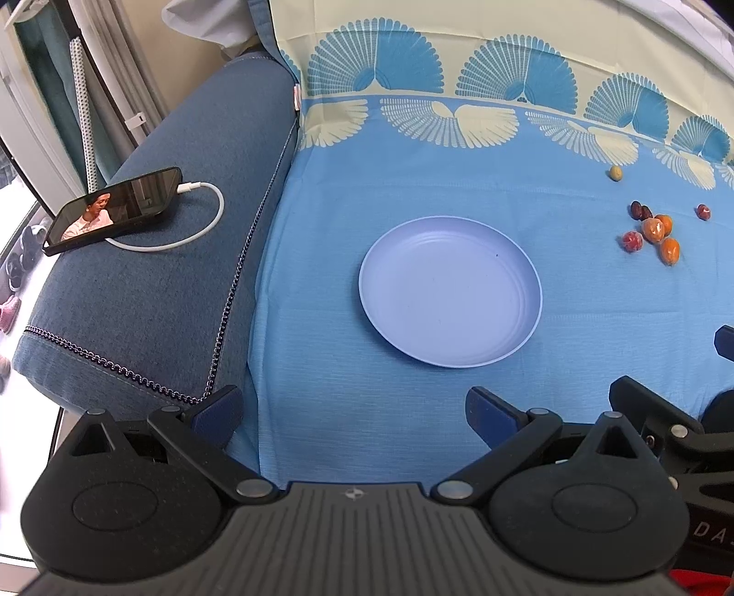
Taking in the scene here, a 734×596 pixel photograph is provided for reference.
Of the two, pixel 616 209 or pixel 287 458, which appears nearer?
pixel 287 458

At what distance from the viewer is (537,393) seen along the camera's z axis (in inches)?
11.89

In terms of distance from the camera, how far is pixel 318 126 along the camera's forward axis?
23.95 inches

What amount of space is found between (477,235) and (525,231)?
85 mm

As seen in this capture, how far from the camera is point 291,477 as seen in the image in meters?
0.282

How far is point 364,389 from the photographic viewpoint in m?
0.327

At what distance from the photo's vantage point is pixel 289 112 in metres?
0.548

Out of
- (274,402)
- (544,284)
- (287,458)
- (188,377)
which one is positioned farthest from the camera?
(544,284)

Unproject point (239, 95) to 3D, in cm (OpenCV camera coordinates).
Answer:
(-18.9, -33.7, 44.8)

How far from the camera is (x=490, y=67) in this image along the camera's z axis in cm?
52.2

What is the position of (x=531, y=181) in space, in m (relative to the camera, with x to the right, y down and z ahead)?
(0.282, -0.202, 0.476)

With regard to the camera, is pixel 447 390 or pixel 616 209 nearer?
pixel 447 390

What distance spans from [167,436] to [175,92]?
3.594 feet

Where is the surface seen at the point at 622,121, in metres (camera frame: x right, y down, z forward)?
(0.624, -0.436, 0.531)

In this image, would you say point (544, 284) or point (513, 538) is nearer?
point (513, 538)

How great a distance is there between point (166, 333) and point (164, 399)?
55 millimetres

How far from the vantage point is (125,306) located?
0.764ft

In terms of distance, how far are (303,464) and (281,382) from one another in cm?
8.6

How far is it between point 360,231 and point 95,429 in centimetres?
40.5

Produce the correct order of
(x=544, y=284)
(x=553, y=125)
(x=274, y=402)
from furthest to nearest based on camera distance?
(x=553, y=125) → (x=544, y=284) → (x=274, y=402)

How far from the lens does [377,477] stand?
0.281 m

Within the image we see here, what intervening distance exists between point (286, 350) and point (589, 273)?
389mm

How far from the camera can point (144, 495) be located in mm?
50
